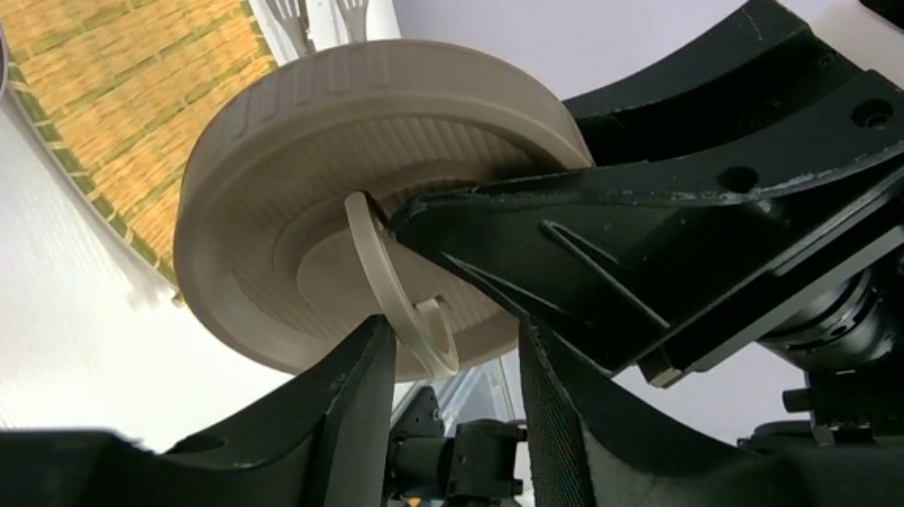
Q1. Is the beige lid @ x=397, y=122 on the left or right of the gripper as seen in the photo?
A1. left

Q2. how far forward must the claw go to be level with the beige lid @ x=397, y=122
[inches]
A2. 1.0 inches

